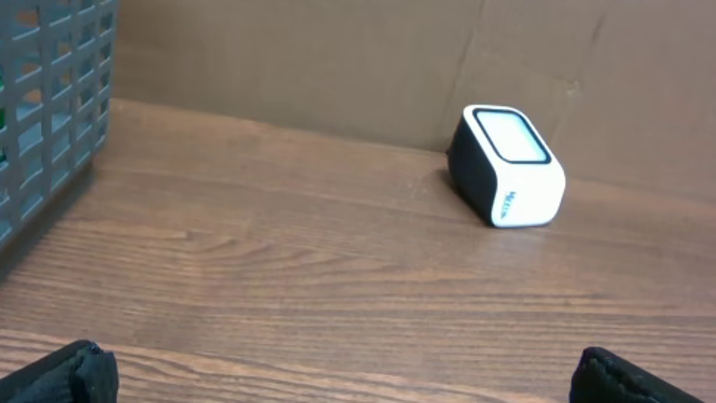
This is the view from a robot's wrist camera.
[request] For alignment with the grey slatted basket at (x=50, y=22), would you move the gripper left or right?
[reply] left
[request] Distance from the jaw tips to the grey slatted basket at (x=50, y=22) along the approach axis (millimeters)? Leave out the unit.
[reply] 228
[request] how far up or down should you move the gripper, in its own frame, to line up on the grey slatted basket at (x=50, y=22) (millimeters)? Leave out the unit. Positive means up.
[reply] 43
